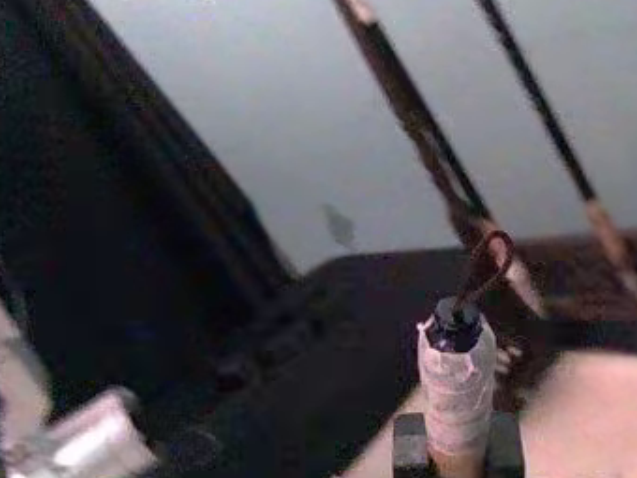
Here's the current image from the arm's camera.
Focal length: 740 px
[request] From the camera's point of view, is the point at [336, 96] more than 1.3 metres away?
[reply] no
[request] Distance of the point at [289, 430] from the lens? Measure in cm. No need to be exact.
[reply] Close to 67 centimetres.
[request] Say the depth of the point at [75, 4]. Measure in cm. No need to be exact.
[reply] Approximately 105 centimetres.
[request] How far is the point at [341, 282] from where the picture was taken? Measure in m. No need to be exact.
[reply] Around 0.92 metres.
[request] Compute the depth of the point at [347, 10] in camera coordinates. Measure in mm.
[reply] Roughly 414 millimetres from the viewpoint.
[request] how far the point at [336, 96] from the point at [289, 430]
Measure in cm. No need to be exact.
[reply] I'd say 34 centimetres.
